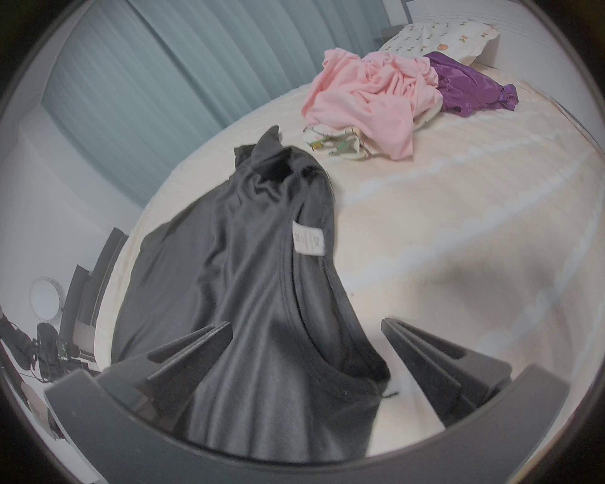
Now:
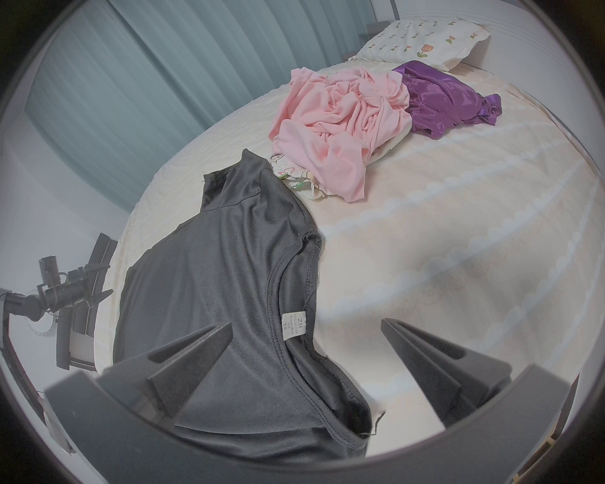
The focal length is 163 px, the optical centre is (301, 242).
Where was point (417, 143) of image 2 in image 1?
[449, 119]
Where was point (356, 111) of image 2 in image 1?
[394, 81]
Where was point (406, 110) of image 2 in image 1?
[436, 88]
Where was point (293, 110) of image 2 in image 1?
[328, 84]
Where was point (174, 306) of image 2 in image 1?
[185, 281]
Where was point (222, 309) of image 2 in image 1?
[248, 276]
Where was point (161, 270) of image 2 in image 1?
[173, 247]
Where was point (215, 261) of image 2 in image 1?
[240, 226]
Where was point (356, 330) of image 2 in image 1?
[432, 284]
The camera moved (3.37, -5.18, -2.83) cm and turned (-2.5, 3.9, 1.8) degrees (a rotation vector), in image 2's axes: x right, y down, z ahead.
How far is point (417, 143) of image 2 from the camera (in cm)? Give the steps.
In image 1: (449, 119)
Lens distortion: too large to triangulate
Estimated depth ≈ 19.0 cm
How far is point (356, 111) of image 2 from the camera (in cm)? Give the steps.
In image 1: (394, 81)
Lens distortion: too large to triangulate
Estimated depth ≈ 15.4 cm
